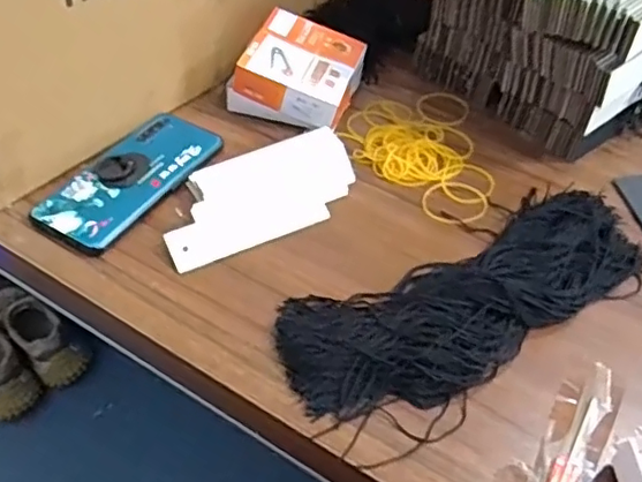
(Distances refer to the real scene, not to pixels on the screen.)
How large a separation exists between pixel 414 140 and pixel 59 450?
936mm

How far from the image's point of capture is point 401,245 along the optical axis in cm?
51.1

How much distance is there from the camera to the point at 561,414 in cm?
41.5

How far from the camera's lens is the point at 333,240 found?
0.514m

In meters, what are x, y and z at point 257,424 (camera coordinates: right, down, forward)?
(-0.040, 0.116, 0.418)

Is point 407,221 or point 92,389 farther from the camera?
point 92,389

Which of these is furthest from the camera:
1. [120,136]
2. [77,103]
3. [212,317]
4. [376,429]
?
[120,136]

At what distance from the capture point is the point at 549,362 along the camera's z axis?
446mm

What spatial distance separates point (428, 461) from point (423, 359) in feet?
0.198

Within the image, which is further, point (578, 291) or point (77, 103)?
point (77, 103)

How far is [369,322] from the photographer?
43.6 cm

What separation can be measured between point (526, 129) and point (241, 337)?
333 mm

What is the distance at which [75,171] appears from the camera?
0.549 metres

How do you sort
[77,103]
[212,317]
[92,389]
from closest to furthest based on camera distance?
[212,317]
[77,103]
[92,389]

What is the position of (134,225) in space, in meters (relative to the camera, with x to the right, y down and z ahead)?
(-0.144, -0.012, 0.510)

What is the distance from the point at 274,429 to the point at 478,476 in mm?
125

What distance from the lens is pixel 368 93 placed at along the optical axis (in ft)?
2.128

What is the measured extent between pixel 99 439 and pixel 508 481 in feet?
3.195

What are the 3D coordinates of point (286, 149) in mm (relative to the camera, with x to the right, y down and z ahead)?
(-29, -76, 552)

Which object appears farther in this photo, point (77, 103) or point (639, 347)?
point (77, 103)

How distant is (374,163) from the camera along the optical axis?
568 mm

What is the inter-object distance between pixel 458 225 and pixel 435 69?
0.665 feet

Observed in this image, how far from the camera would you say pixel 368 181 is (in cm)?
55.7
